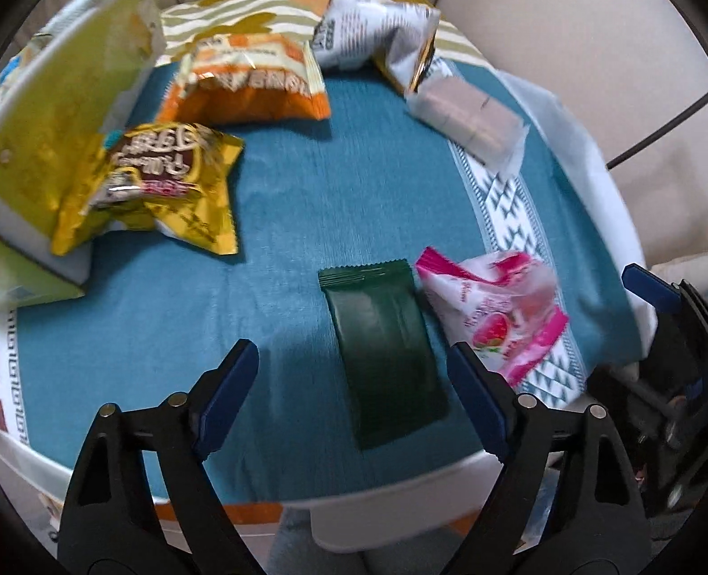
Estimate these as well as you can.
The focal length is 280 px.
the spot at pixel (296, 124) camera depth = 17.1cm
the spot at pixel (184, 67) depth estimate = 12.0cm
distant one of the spot at pixel (284, 242), the spot at pixel (429, 88) = the spot at pixel (429, 88)
